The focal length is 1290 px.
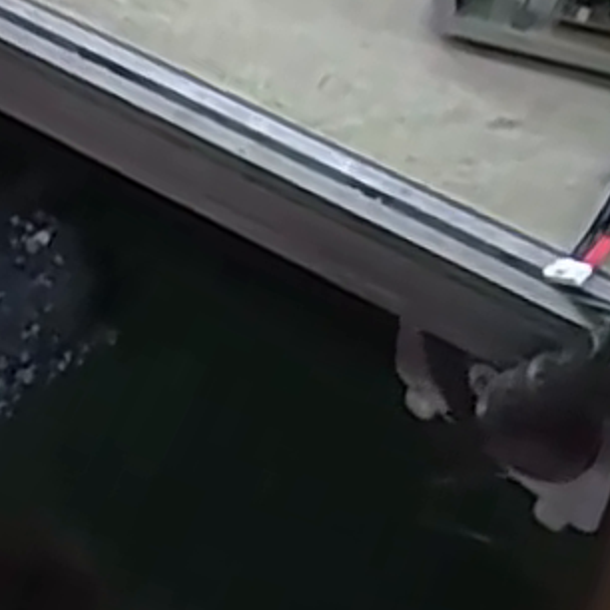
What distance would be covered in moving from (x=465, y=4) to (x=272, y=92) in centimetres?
14.7

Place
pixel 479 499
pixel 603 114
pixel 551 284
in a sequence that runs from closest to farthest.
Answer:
pixel 551 284 < pixel 603 114 < pixel 479 499

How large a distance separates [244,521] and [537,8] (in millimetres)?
781

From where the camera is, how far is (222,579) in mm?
1446

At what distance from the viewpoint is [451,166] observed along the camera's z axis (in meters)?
0.807

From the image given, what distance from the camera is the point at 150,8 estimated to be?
907 mm

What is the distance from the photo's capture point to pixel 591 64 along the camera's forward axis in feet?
2.788

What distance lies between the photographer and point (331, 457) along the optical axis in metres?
1.504

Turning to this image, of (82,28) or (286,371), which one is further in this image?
(286,371)

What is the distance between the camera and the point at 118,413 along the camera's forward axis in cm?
152.7

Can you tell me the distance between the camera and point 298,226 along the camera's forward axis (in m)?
0.834

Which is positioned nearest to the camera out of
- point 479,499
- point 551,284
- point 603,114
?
point 551,284

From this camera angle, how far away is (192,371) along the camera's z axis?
60.14 inches

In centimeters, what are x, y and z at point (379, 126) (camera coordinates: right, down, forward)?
(4.8, -11.6, 83.1)

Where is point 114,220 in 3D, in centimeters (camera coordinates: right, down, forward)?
(-22.2, -10.0, 153.5)

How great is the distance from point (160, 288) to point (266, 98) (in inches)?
28.28

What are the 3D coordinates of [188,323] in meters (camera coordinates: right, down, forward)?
(-0.136, 0.021, 1.534)

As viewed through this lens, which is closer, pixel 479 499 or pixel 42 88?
pixel 42 88

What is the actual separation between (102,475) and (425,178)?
809mm

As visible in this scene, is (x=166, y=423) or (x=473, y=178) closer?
(x=473, y=178)

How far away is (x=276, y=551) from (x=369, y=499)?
0.392 ft

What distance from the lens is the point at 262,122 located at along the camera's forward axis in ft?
2.725
